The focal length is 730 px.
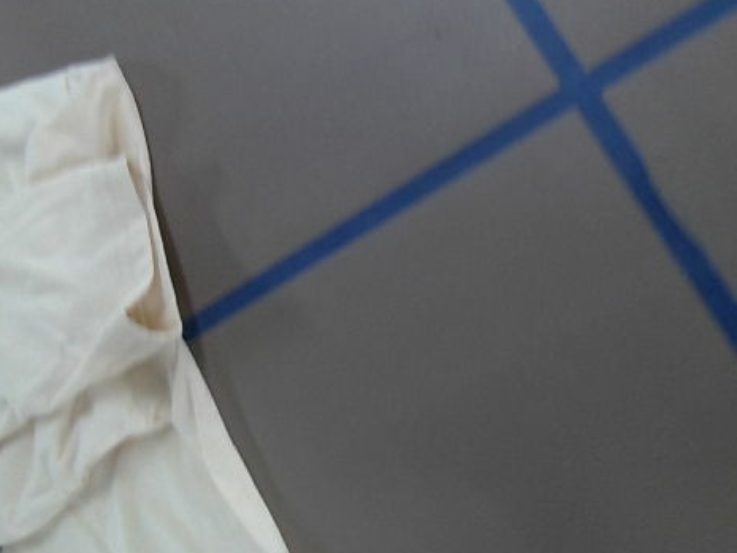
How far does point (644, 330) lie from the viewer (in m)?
0.266

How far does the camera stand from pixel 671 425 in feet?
0.855

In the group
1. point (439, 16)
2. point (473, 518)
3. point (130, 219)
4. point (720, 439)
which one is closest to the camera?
point (720, 439)

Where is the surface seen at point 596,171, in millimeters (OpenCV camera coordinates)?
(85, -39, 276)

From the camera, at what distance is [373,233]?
0.984 feet

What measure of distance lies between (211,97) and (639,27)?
0.179m

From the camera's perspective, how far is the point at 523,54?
28.9 cm

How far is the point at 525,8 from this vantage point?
11.43 inches

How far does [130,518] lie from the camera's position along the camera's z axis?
0.321 m

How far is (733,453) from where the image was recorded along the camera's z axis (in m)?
0.254

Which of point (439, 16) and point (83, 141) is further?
point (83, 141)

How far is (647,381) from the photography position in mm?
264

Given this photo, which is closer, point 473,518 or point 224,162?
point 473,518

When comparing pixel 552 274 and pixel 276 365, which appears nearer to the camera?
pixel 552 274

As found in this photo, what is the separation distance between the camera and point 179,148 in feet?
1.090

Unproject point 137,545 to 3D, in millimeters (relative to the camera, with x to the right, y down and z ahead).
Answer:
(-103, 120, 320)

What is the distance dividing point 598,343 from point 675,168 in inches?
2.70

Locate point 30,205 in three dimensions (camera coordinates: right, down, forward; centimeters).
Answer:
(-16.2, -3.4, 34.8)

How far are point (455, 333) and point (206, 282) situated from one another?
0.113 meters

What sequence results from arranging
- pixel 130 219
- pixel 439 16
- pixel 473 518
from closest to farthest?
pixel 473 518 < pixel 439 16 < pixel 130 219

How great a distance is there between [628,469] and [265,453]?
14.3 cm

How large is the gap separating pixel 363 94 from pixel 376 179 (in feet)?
0.121

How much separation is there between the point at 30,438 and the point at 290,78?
20.3cm
